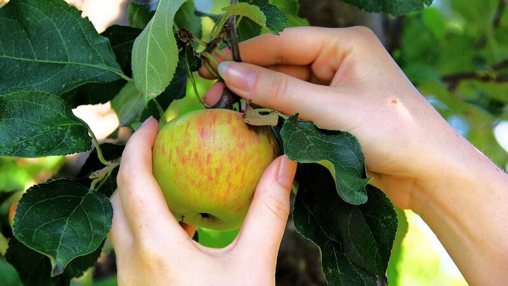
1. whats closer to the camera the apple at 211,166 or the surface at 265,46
the apple at 211,166
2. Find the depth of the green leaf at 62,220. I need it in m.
0.424 m
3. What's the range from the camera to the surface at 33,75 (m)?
0.472 m
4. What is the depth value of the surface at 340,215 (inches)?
17.7 in
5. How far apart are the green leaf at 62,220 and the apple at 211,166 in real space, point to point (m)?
0.084 m
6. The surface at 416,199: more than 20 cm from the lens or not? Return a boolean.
true
